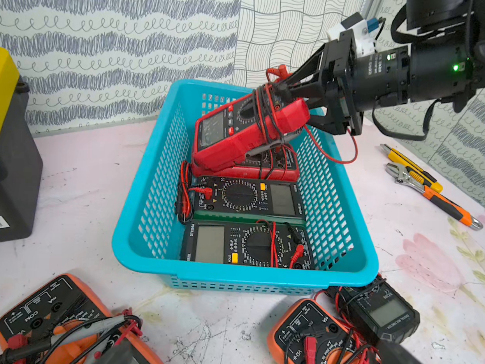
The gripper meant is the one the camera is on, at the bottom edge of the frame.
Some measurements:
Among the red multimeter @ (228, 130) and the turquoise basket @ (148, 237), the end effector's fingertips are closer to the turquoise basket.
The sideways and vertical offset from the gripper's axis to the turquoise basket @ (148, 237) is 11.7 centimetres to the left and 6.5 centimetres down.
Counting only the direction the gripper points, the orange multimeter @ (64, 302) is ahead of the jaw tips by 13.3 centimetres.
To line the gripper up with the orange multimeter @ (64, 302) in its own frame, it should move 19.1 centimetres to the left and 10.7 centimetres down.
